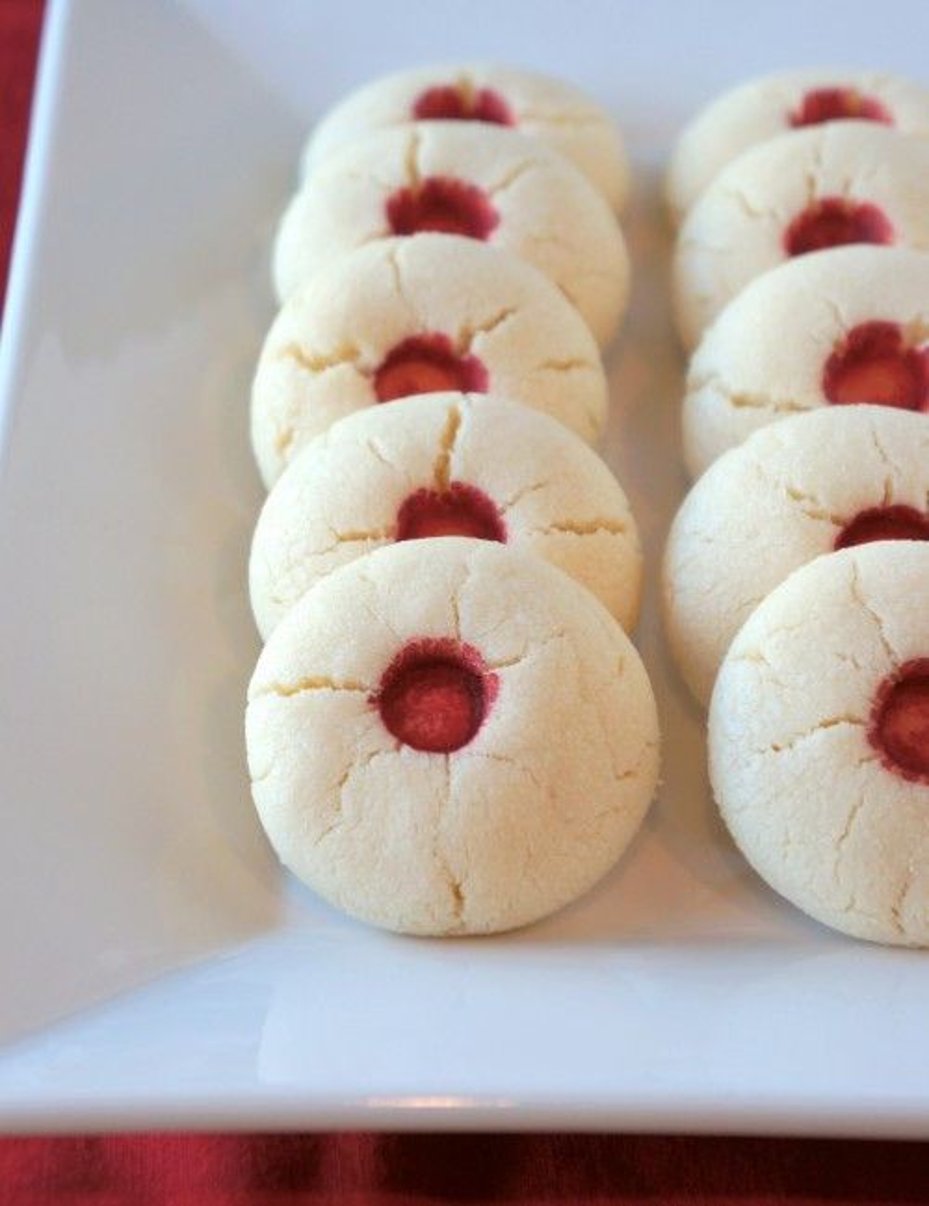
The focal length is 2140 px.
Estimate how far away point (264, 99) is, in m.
0.386
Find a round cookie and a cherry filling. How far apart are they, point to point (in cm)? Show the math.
Round cookie: pixel (450, 738), depth: about 27.2 cm
Cherry filling: pixel (435, 695), depth: about 27.5 cm
Difference across the image: about 0.6 cm
Depth difference = 27.5 - 27.2 = 0.3 cm
Straight-line distance = sqrt(difference across the image^2 + depth difference^2) = sqrt(0.6^2 + 0.3^2) = 0.7 cm
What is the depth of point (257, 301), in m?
0.360
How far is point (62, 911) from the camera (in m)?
0.274
